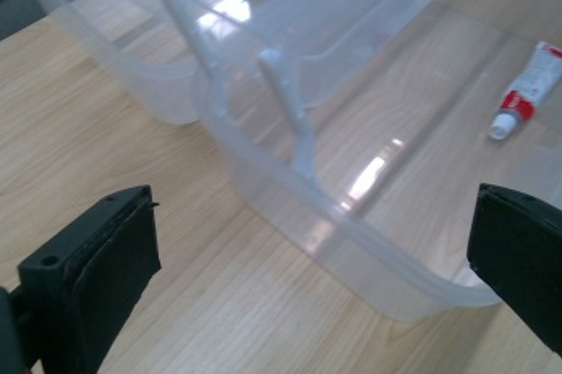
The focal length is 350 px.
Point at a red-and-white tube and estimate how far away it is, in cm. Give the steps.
Pixel: (528, 86)
Endpoints: (513, 82), (540, 103)
Size in the image = √((540 − 513)² + (103 − 82)²) = 34 px
True size ≈ 2.7 cm
Depth = focal length × true size ÷ size in the image = 350 × 2.7 ÷ 34 = 27.8 cm
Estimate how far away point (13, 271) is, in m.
0.248
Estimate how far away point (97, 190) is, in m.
0.278
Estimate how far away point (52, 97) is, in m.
0.330
